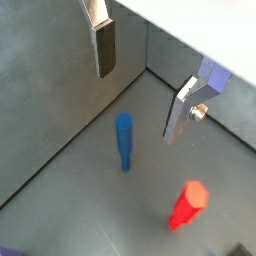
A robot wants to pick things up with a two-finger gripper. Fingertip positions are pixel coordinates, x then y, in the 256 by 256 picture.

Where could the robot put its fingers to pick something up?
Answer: [[172, 186], [202, 227]]

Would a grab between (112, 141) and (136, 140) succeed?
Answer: Yes

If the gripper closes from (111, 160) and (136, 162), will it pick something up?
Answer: No

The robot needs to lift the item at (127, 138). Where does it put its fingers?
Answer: [[108, 139], [139, 137]]

